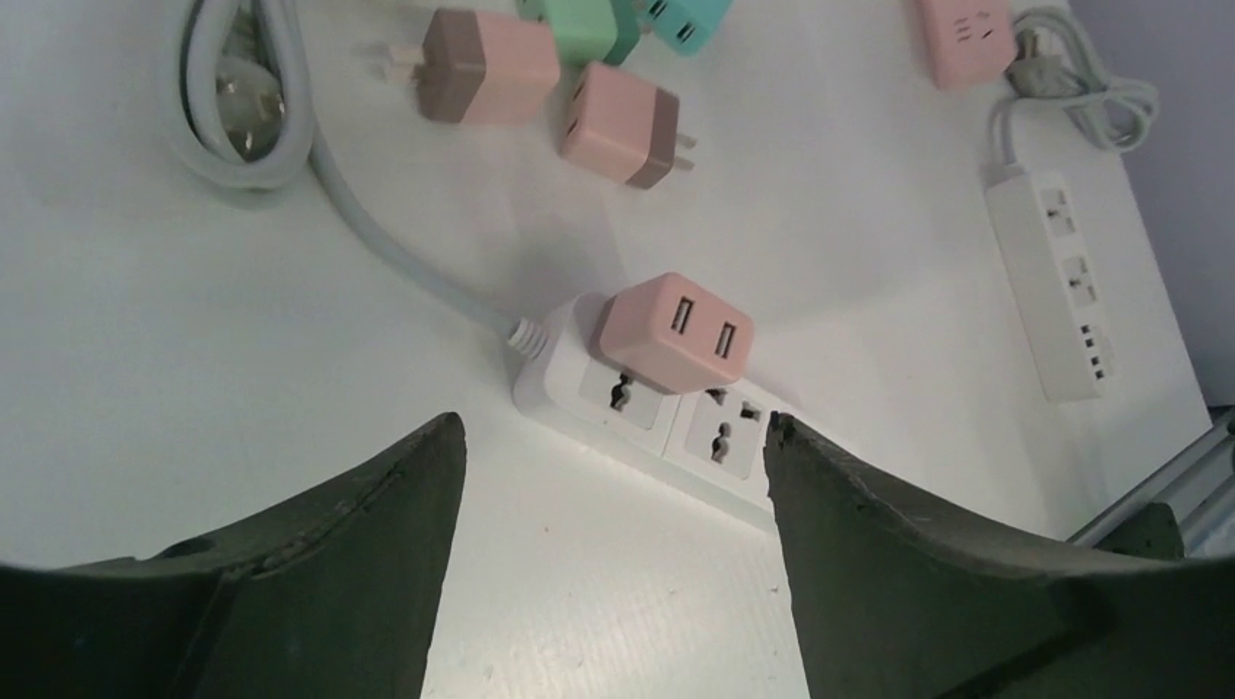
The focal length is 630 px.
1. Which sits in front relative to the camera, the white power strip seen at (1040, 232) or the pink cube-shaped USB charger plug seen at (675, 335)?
The pink cube-shaped USB charger plug.
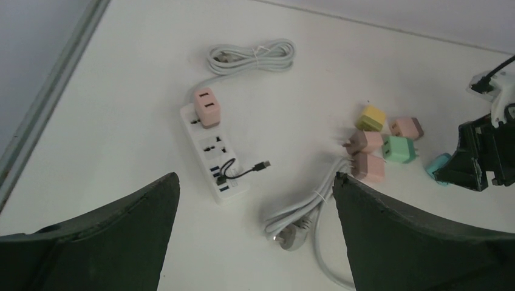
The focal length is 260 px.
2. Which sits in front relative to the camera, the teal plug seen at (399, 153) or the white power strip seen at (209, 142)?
The white power strip.
